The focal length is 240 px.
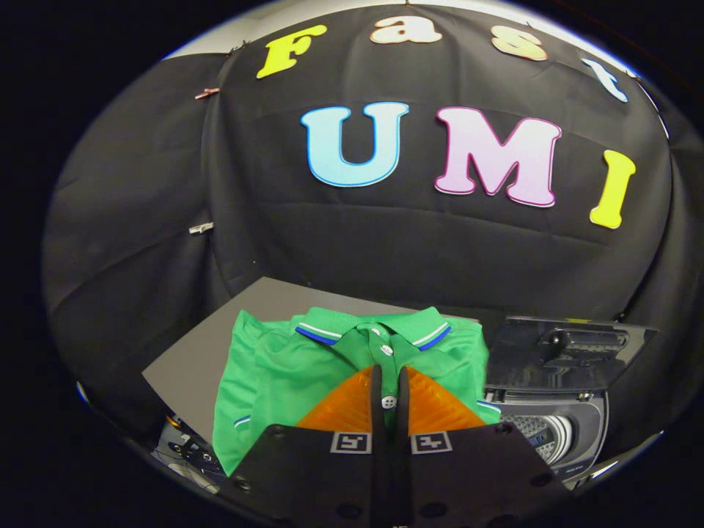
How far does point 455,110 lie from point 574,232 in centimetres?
57.4

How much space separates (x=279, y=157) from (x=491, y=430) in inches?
36.34

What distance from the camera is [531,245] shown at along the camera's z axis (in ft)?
1.969

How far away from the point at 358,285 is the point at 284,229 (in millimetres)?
382

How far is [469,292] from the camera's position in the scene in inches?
29.94

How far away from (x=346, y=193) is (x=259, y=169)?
0.378 meters

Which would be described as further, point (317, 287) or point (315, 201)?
point (317, 287)

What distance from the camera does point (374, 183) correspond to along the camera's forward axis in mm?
706

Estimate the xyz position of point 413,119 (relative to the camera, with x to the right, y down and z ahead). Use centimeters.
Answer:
(15.7, -49.1, 56.5)

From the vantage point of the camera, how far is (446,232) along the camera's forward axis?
0.699m

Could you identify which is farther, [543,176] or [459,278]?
[459,278]

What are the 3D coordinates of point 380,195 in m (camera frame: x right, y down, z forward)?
(0.084, -0.246, 0.718)

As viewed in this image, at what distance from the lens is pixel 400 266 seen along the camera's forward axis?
0.814m

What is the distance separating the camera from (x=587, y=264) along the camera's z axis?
0.525 m

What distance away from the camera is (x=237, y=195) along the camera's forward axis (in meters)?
0.905

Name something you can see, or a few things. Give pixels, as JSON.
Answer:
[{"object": "washing machine", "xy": [563, 426]}]

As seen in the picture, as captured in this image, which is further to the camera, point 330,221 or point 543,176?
point 330,221

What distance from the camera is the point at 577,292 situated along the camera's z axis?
1.898 ft
